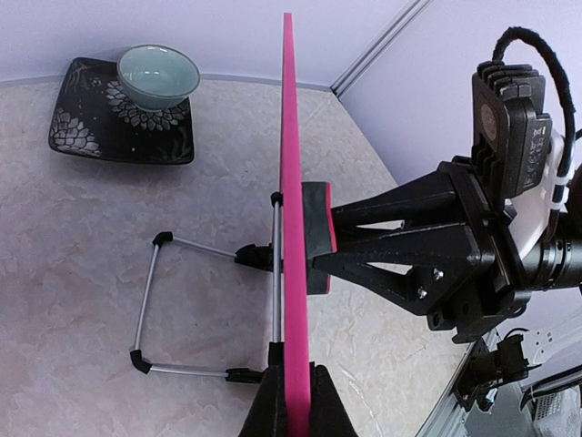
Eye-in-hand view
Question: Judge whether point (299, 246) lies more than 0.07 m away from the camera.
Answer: Yes

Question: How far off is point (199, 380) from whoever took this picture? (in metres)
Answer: 0.288 m

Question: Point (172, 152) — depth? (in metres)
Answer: 0.397 m

